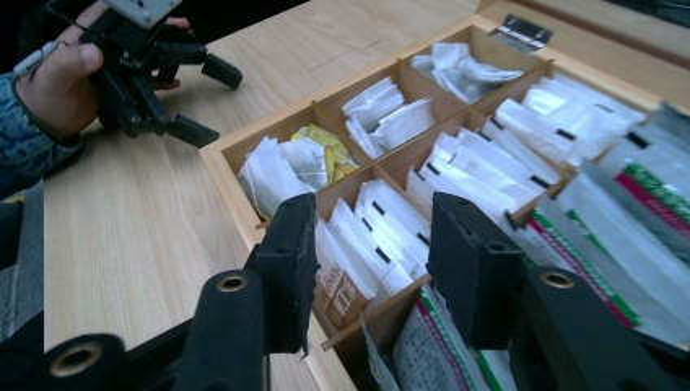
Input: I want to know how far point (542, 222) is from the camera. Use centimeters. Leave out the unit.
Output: 16.1
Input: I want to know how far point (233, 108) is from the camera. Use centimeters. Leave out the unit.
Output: 37.3
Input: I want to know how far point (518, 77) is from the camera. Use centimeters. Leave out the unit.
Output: 22.1
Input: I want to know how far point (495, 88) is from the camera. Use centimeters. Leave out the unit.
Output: 23.6
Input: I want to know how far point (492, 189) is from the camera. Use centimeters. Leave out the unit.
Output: 17.7
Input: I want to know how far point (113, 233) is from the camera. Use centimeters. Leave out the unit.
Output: 29.1
